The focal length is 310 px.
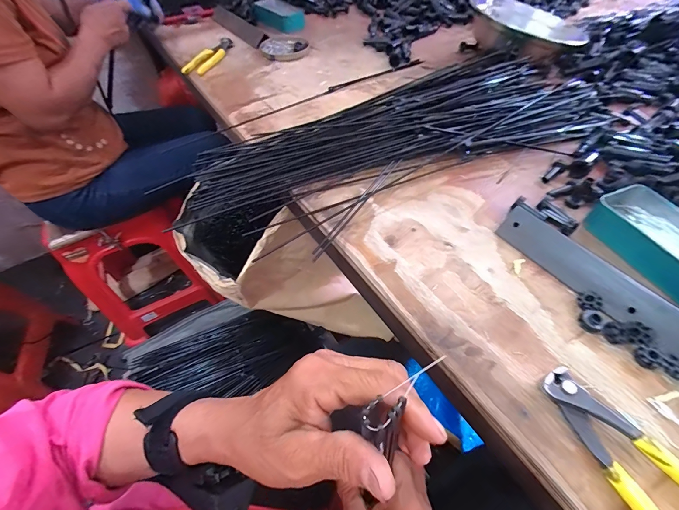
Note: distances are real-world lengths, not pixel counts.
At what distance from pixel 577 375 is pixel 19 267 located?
189.8 cm

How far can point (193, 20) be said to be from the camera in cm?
86.5

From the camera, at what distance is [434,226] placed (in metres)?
0.364

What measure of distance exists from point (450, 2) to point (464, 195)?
28.22 inches

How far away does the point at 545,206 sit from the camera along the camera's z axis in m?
0.364

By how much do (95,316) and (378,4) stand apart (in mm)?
1448

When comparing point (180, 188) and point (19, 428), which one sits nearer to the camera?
point (19, 428)

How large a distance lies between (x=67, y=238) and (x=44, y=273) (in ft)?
2.705

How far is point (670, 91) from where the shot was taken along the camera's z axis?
1.676 ft

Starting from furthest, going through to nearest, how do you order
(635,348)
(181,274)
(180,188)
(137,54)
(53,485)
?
(181,274) > (137,54) > (180,188) > (635,348) > (53,485)

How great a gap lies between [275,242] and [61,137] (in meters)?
0.488

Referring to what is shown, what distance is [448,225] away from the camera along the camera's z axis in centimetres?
36.3

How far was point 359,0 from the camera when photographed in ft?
2.963

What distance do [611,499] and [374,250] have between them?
260mm

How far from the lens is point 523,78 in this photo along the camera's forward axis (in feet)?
1.643

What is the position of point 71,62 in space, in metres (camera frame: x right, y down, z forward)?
(-0.499, -0.358, 0.579)

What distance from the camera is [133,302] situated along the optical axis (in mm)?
1247

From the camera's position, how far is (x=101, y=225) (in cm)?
78.5

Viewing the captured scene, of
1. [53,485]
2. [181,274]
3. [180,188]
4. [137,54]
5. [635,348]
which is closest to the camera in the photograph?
[53,485]

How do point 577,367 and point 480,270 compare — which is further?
point 480,270

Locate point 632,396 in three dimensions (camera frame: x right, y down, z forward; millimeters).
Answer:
(232, 112, 246)

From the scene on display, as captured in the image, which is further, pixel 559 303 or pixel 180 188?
pixel 180 188

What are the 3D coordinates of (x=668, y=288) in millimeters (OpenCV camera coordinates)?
(326, 33, 308)
